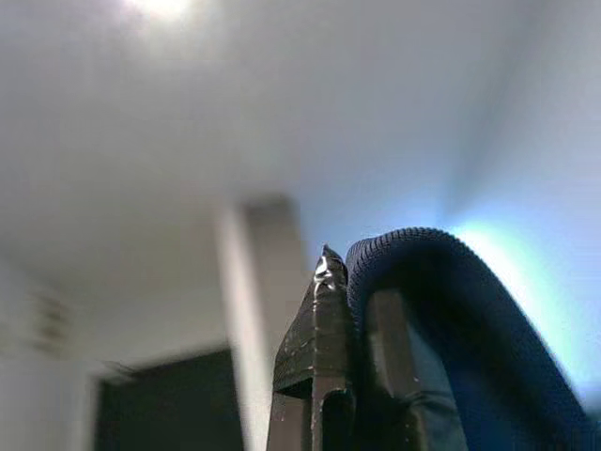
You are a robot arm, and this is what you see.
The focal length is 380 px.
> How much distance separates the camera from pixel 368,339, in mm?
Its depth is about 67 millimetres.
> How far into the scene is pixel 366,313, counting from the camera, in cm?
It's roughly 7.0 centimetres from the lens.
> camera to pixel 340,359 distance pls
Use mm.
Estimated at 66 millimetres.
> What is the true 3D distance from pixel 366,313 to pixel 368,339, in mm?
Straight line: 5 millimetres.
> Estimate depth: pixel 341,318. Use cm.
About 7.1 centimetres.
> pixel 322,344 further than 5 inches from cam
No
